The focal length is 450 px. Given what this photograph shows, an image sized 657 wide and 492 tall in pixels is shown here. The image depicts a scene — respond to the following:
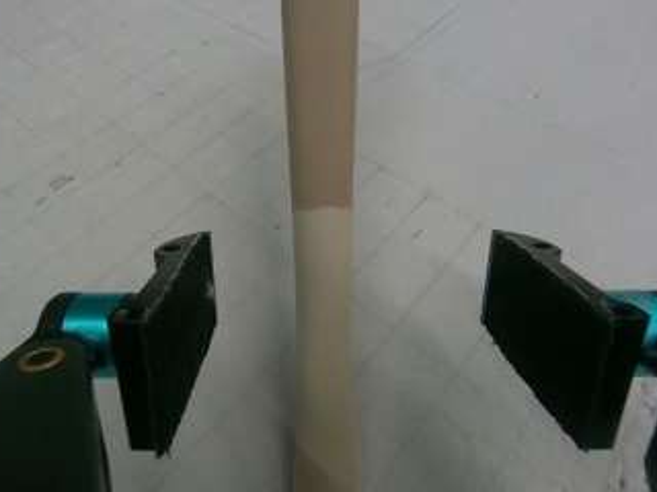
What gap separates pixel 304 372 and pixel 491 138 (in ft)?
0.36

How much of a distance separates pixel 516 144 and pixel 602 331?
11.2 cm

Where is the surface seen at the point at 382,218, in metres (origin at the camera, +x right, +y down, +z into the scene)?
(0.017, -0.009, 0.146)

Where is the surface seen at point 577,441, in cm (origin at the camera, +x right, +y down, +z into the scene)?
(4.0, 3.2, 7.4)

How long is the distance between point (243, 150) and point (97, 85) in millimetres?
80

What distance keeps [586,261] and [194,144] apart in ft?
0.45

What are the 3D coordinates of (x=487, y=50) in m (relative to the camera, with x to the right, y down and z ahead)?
(0.069, -0.086, 0.198)

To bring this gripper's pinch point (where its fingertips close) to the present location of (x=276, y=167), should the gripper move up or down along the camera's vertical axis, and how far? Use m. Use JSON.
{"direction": "up", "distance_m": 0.035}

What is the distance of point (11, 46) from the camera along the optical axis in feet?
0.67

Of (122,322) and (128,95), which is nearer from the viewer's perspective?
(122,322)

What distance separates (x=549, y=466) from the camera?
0.11m

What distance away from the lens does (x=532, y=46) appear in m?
0.20

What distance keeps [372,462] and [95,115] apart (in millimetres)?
163

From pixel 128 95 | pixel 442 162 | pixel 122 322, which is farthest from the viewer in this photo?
pixel 128 95

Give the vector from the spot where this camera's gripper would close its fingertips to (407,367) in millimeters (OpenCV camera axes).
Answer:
(18, 26, 6)

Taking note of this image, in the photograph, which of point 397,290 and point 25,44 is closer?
point 397,290

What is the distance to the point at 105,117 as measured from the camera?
0.572ft

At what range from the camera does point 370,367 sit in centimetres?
11.9

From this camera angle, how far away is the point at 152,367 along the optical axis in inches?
2.54

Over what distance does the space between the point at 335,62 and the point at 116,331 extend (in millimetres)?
55

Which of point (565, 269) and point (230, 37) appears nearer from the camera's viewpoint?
point (565, 269)

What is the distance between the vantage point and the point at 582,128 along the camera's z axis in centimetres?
17.0

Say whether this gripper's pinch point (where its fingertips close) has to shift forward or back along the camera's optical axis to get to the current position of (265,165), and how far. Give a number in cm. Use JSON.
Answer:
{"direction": "forward", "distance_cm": 4.7}

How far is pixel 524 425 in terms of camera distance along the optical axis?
111 millimetres

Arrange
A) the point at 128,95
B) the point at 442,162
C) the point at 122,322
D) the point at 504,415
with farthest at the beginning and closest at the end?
1. the point at 128,95
2. the point at 442,162
3. the point at 504,415
4. the point at 122,322

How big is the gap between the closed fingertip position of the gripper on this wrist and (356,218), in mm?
38

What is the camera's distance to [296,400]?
0.11 m
